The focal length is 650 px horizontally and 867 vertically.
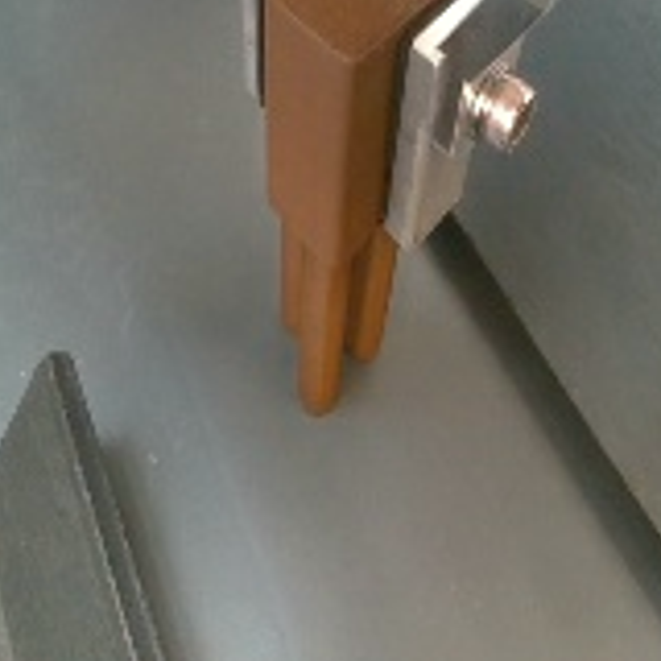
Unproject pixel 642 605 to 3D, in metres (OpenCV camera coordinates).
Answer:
(0.081, 0.053, 0.175)

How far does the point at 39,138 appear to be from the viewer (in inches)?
8.72

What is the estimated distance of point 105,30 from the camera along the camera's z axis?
247mm

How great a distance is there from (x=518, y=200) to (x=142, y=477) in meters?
0.12

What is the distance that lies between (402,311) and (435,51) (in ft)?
0.33

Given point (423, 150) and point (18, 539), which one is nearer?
point (423, 150)

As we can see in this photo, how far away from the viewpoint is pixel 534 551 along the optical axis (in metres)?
0.18

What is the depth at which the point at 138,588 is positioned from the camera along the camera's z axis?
13.0 cm

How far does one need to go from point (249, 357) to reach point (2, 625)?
82 millimetres

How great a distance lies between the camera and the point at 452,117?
118 millimetres

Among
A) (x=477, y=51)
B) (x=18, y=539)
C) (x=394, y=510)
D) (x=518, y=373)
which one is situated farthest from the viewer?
(x=518, y=373)

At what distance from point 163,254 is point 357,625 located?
0.10 m

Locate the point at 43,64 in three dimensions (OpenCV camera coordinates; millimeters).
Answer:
(-109, -76, 236)

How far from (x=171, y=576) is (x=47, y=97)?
0.470ft

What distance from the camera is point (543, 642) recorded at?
16.9cm

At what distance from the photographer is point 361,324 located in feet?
0.61

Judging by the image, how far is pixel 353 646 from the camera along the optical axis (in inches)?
6.45

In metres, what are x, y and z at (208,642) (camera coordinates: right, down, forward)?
(-0.030, 0.057, 0.161)

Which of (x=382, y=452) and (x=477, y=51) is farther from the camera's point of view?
(x=382, y=452)

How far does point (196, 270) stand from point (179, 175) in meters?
0.03

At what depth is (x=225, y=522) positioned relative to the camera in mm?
173

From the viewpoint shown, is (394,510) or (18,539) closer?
(18,539)

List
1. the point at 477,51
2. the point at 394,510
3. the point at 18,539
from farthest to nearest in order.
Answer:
the point at 394,510 → the point at 18,539 → the point at 477,51
